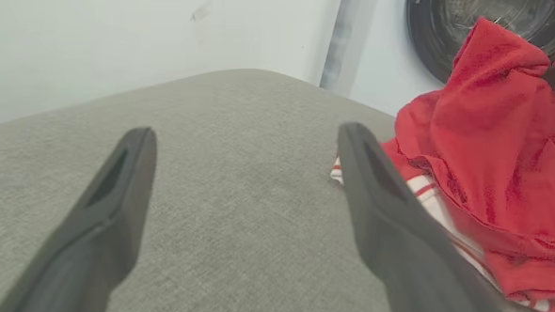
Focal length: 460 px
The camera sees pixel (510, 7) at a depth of 1101 millimetres.
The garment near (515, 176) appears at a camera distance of 324 millimetres.
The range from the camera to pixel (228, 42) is 836 millimetres.
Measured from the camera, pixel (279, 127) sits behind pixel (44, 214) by 173 millimetres.
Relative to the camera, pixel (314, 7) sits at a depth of 1041 millimetres.
